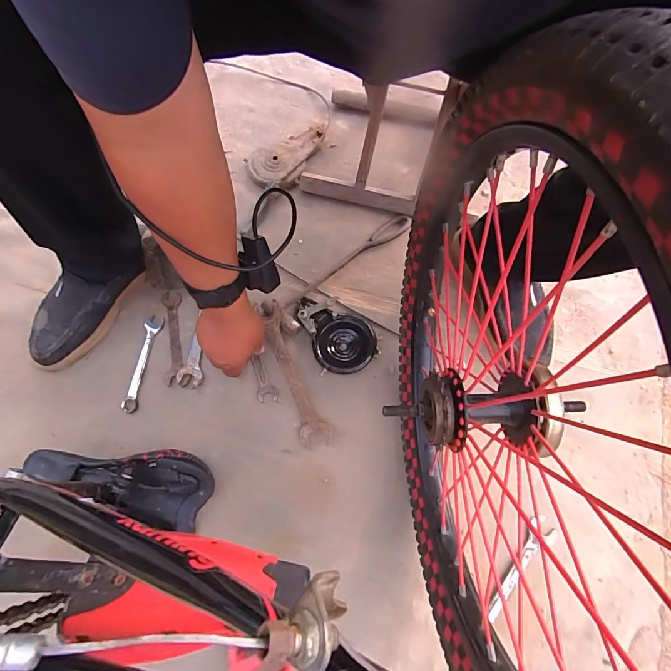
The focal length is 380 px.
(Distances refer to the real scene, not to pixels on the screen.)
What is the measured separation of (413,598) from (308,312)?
0.41 m

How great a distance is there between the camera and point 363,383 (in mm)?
589

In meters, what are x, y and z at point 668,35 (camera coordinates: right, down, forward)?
(0.114, -0.102, 0.131)

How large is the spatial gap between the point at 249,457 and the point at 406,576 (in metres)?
0.26

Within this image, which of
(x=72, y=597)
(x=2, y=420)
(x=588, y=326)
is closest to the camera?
(x=72, y=597)

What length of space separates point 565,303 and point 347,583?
558mm

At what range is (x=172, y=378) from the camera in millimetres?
574

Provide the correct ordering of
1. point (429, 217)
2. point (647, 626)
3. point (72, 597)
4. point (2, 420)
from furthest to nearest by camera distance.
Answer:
point (2, 420)
point (647, 626)
point (429, 217)
point (72, 597)

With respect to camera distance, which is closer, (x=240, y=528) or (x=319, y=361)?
(x=240, y=528)

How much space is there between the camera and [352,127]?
2.480 feet

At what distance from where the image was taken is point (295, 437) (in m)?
0.56

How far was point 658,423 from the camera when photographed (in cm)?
56.7

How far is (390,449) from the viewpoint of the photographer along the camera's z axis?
55.2 centimetres

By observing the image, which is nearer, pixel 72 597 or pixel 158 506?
pixel 72 597

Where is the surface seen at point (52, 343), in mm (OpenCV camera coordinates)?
(-413, 12, 561)

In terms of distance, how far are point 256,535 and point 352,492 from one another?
13.7cm

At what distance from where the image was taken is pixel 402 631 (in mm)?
465

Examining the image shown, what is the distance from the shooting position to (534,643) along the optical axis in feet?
1.55

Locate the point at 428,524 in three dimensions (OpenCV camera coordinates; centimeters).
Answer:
(11.0, 22.4, 45.6)

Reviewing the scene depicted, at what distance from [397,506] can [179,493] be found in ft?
0.95

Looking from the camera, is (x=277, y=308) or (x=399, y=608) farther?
(x=277, y=308)

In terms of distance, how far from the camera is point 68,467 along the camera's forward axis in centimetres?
47.9

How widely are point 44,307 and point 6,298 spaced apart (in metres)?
0.12
